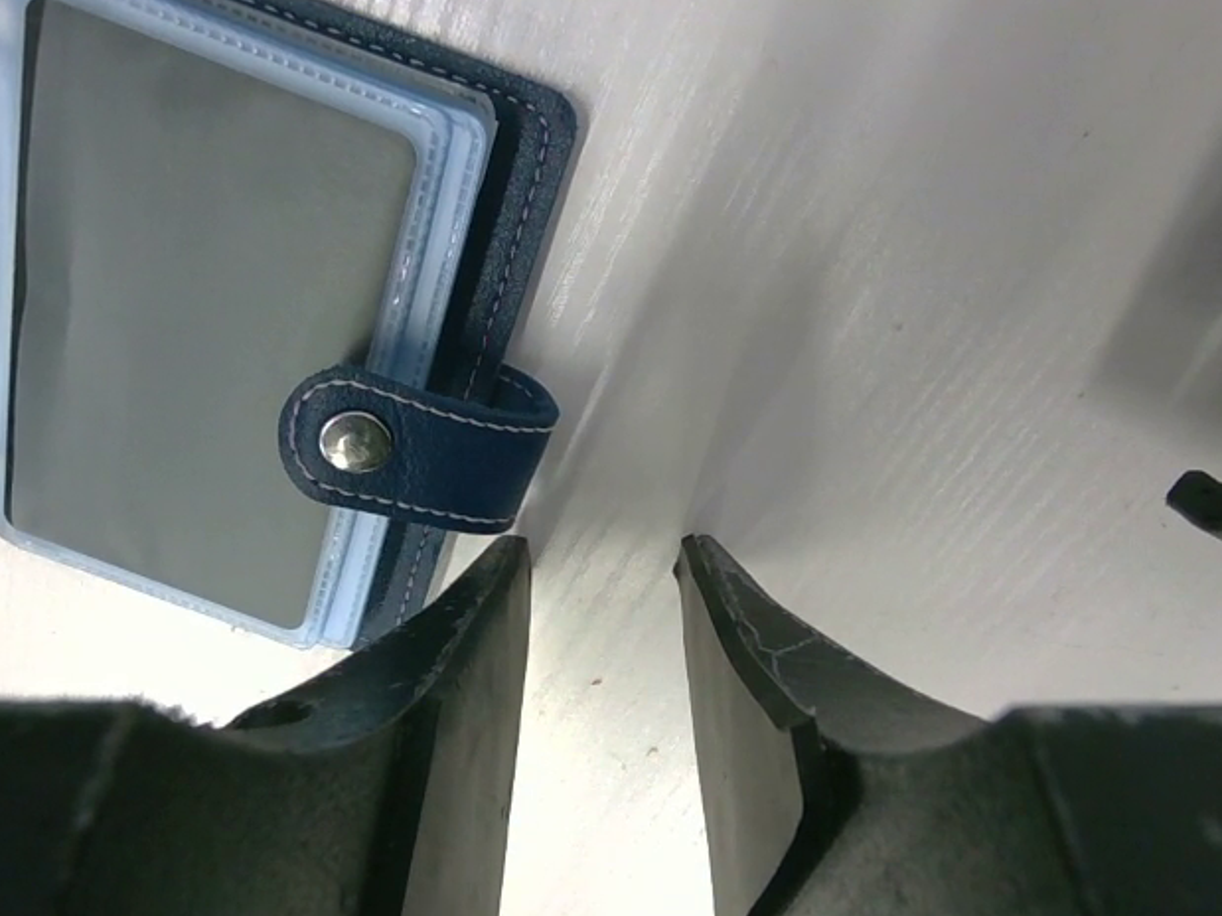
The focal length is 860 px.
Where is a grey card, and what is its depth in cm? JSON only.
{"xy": [212, 190], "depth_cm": 12.0}
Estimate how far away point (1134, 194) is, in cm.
12.3
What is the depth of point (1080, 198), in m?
0.123
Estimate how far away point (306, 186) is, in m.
0.119
